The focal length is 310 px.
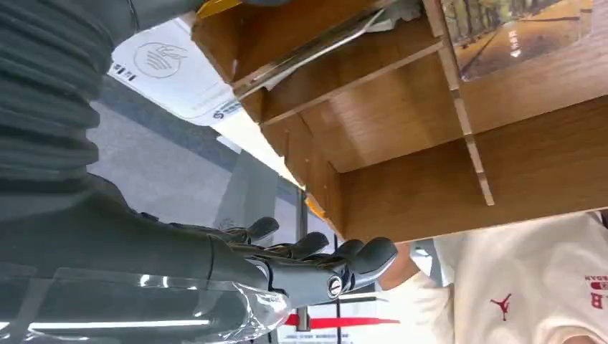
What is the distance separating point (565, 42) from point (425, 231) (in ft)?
0.414

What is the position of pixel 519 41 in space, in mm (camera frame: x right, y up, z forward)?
(114, 70, 163)

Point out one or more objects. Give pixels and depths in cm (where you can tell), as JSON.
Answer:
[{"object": "card", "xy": [516, 33], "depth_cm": 16.1}, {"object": "box wall", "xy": [401, 143]}, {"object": "contactless symbol", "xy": [176, 68]}]

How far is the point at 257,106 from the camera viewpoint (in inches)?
7.07

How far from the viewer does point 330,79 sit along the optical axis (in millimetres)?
161

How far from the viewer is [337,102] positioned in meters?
0.213

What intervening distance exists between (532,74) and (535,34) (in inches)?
1.02

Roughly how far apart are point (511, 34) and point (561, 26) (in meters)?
0.021

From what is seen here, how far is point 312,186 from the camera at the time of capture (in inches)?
8.39

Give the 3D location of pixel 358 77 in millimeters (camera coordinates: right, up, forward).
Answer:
(26, 47, 150)

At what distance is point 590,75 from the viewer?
6.74 inches

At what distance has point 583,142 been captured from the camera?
0.173 metres

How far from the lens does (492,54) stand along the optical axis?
170 millimetres

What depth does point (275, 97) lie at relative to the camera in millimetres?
181

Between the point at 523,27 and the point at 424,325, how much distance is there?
2.213 ft
